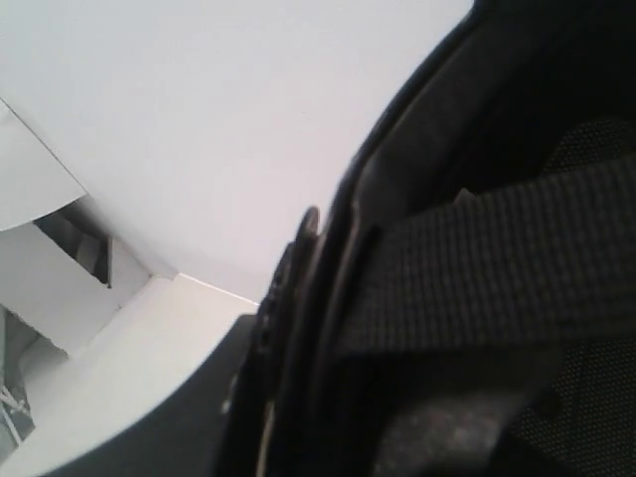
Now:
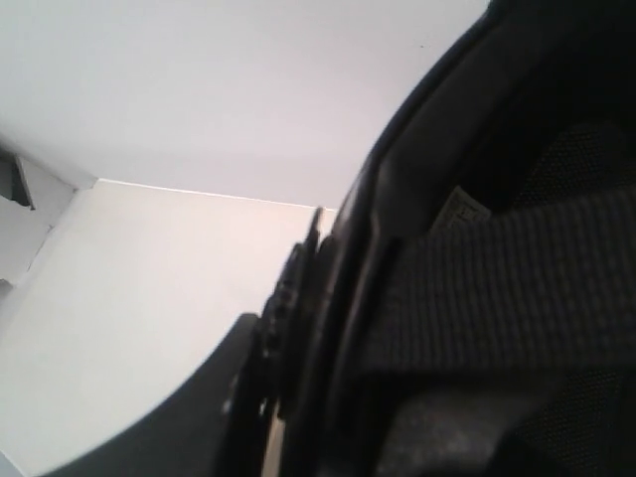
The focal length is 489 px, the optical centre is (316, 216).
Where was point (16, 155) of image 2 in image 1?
[109, 236]
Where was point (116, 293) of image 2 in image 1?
hidden
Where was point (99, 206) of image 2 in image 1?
[171, 297]
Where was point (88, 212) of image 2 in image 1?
[160, 300]
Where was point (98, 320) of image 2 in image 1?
hidden
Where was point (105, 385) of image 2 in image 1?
out of view
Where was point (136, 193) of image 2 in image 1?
[210, 293]
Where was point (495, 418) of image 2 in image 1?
on the gripper
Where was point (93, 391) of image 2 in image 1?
out of view
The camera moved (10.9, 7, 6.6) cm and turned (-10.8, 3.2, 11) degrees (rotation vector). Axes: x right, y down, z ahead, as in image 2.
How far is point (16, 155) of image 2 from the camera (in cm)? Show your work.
Match in image 1: (109, 236)
Lens distortion: small
With the camera's turn undone = (109, 236) rotated by (10.8, -3.2, -11) degrees = (74, 186)
Disparity in x = 74 - 16 = 58 px
Pixels from centre = 74 - 316 = -242 px
Depth = (focal length · move right - pixels from centre · move ahead) / disparity = (489 · 10.9 - (-242) · 6.6) / 58 = (5330.1 - (-1597.2)) / 58 = 6927.3 / 58 = 119.4 cm
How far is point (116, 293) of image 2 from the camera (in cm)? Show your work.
Match in image 1: hidden, so can't triangulate
Depth ≈ 102.9 cm
